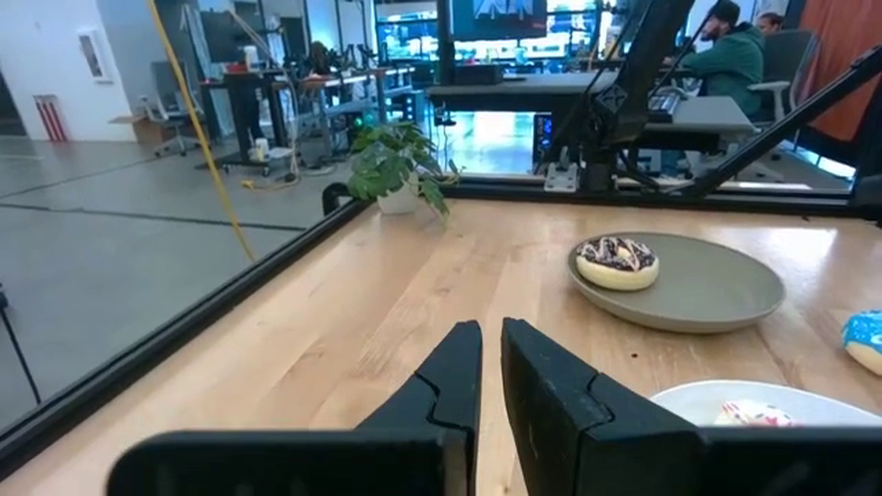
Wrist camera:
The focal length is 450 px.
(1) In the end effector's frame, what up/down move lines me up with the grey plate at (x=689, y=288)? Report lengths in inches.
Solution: 5.0 in down
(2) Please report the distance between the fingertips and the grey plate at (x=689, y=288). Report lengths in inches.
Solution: about 15.8 in
